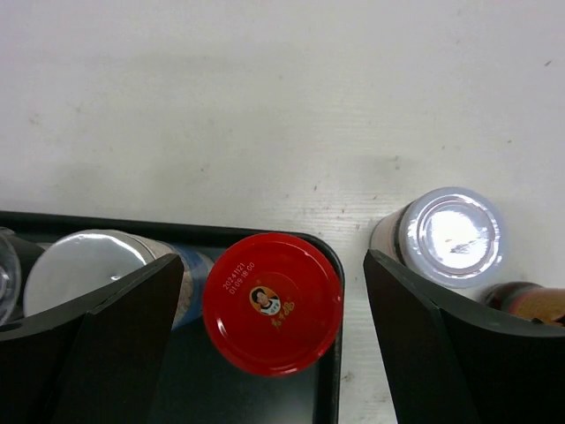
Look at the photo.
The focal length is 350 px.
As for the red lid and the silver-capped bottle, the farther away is the silver-capped bottle.
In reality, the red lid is six centimetres wide.
